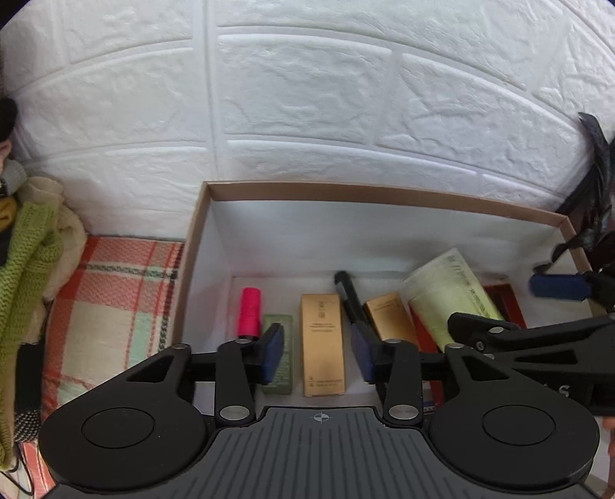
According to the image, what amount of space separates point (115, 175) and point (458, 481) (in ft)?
0.896

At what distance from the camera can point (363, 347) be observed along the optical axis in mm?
112

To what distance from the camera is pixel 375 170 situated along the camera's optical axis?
0.658ft

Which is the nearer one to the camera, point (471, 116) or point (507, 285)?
point (471, 116)

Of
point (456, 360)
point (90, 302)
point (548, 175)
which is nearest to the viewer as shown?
point (456, 360)

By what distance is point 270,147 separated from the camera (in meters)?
0.182

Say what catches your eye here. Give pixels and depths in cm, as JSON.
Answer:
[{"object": "gold box", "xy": [322, 345], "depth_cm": 20.9}, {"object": "pink highlighter", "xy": [248, 313], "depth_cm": 21.9}, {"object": "black pen", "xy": [347, 297], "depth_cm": 23.8}, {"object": "white brick wall", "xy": [308, 96], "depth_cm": 14.9}, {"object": "plaid cloth", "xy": [114, 298], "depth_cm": 22.1}, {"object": "open box", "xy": [384, 194], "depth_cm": 17.2}]

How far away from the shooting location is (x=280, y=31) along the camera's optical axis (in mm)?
111

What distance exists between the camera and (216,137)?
171 mm

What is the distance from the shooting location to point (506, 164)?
0.605ft

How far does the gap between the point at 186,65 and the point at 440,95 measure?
5.92 inches

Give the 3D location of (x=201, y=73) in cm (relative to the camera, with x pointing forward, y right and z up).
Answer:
(12.9, -6.7, 10.7)

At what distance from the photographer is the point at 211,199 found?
6.35 inches

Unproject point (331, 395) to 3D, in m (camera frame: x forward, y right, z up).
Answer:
(0.195, 0.009, -0.099)

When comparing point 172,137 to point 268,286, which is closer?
point 172,137

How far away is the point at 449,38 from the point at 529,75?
0.061 metres

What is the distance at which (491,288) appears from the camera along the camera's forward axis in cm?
25.7

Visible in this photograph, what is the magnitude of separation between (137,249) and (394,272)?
25.5 cm
